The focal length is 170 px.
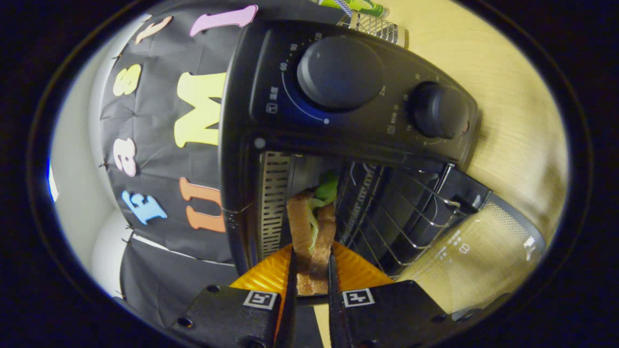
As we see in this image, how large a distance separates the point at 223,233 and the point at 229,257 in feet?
0.57

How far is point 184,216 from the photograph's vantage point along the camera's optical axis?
62.0 centimetres

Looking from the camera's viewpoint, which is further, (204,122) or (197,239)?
(197,239)

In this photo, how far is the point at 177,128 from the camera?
50.3 centimetres

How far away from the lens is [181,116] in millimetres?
493

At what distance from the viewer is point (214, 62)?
0.42m

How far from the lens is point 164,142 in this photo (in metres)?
0.52

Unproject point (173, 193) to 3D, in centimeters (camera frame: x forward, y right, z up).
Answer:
(58.5, -59.9, -9.7)

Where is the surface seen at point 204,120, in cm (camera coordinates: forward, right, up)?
(50.6, -37.0, 21.5)

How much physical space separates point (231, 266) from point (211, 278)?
17.2 centimetres

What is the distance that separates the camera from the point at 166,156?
53.4 cm

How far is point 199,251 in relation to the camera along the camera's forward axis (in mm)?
682

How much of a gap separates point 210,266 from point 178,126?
81.5 centimetres

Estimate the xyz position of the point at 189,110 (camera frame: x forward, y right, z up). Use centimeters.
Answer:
(48.9, -44.3, 26.7)

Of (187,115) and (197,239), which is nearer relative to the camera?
(187,115)

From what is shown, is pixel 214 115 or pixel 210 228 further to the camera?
pixel 210 228

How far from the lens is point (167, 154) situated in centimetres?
53.4

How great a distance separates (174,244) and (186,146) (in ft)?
2.13

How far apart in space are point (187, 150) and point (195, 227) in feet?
1.32

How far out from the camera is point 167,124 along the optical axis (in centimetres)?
49.3

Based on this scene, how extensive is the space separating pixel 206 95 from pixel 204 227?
0.62 metres
